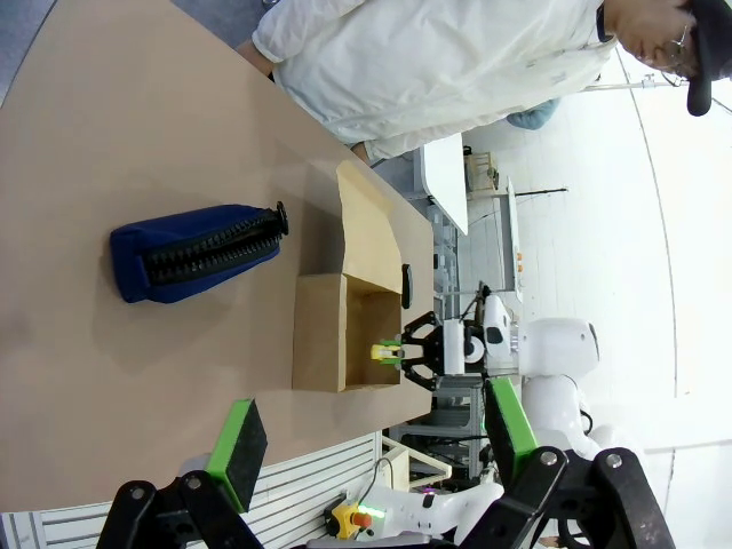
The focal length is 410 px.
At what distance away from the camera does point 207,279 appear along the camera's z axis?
0.388m

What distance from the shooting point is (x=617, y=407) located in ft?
11.723

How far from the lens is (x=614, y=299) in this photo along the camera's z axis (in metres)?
3.779

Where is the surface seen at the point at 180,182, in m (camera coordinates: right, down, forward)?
(-0.223, -0.117, 0.450)

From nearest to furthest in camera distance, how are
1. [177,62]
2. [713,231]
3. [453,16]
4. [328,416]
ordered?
[177,62] → [453,16] → [328,416] → [713,231]

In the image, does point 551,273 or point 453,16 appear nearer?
point 453,16

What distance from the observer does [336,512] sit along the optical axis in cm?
88.5

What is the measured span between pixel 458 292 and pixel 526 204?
1.280m

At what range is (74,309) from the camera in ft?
1.062

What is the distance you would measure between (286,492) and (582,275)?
4.044 meters

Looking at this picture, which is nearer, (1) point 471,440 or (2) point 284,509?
(2) point 284,509

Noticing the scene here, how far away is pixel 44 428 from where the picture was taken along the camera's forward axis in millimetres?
276

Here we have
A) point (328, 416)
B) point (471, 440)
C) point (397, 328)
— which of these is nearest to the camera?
point (328, 416)

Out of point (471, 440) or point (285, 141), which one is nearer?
point (285, 141)

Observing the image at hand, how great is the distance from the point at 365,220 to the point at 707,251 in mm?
4462

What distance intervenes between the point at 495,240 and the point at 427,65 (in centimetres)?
377.6

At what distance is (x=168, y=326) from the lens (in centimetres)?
42.8

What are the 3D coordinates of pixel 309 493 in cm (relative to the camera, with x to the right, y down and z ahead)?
(-13.2, 48.7, 85.9)

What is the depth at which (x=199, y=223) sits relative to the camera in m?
0.396

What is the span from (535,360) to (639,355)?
12.918ft

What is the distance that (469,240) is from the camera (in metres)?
4.367

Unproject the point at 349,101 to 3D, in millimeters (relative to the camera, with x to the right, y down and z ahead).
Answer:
(-34, -340, 733)

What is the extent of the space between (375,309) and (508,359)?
333mm
